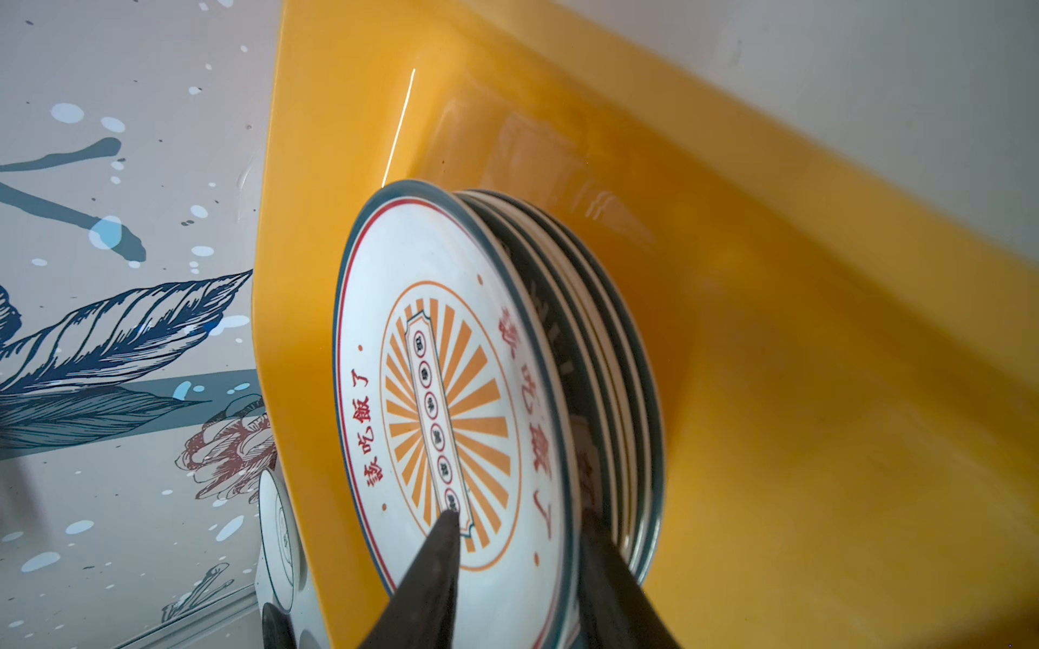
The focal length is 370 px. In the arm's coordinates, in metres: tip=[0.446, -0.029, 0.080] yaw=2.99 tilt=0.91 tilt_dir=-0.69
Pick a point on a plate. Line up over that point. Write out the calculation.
Plate: pixel (449, 393)
Spot straight below the gripper: (532, 516)
Error right in the picture ~ -0.049 m
Error up in the picture ~ 0.022 m
Picture right, in the arm's axes = (cos(yaw), sin(yaw)) = (cos(2.99), sin(2.99)) = (-0.989, 0.151)
Picture up, in the arm's axes = (-sin(yaw), cos(yaw)) = (-0.151, -0.989)
Move = error right * picture right + error up * picture up = -0.049 * (-0.989, 0.151) + 0.022 * (-0.151, -0.989) = (0.045, -0.029) m
New position = tip + move = (0.446, -0.029) + (0.045, -0.029) = (0.491, -0.058) m
Distance to move = sqrt(0.045**2 + (-0.029)**2) = 0.054 m
Lined up before the move (within 0.02 m)? 0.054 >= 0.02, so no
